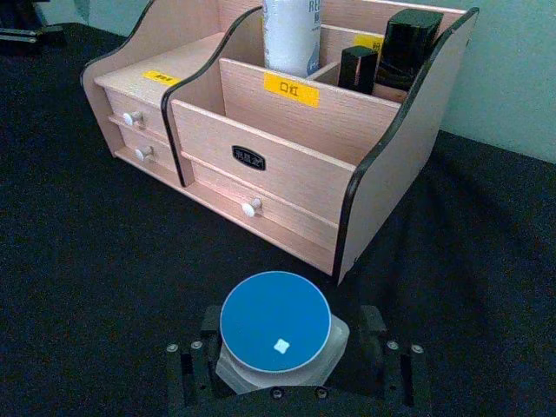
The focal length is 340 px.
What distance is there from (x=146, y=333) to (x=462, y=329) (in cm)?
20.1

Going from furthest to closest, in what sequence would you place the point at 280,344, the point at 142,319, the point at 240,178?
the point at 240,178
the point at 142,319
the point at 280,344

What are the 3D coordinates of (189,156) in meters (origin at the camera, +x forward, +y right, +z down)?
(0.287, -0.072, -0.044)

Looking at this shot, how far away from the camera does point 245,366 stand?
0.152 m

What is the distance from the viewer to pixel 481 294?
0.230 metres

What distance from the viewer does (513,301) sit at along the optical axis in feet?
0.741

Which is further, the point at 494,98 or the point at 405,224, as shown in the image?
the point at 494,98

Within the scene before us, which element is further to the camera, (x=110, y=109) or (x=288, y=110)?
(x=110, y=109)

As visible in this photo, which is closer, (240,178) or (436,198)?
(240,178)

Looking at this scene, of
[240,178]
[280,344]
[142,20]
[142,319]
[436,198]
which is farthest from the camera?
[142,20]

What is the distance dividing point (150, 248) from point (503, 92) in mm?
371

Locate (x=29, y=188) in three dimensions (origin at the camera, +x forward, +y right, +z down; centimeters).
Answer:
(33.0, -24.0, -1.9)

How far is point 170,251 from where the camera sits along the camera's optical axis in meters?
0.269

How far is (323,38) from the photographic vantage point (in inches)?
11.05

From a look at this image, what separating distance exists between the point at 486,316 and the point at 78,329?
0.872 feet

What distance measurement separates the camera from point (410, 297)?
0.231 meters

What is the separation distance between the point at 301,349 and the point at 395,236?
0.153 metres

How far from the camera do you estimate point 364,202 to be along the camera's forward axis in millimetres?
207

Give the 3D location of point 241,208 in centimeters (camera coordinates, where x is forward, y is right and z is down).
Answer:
(29.1, -3.0, 0.0)

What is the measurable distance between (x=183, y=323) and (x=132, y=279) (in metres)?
0.057

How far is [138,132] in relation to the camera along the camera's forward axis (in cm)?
32.0

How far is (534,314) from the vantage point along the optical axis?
8.62 inches

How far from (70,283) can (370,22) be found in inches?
12.80
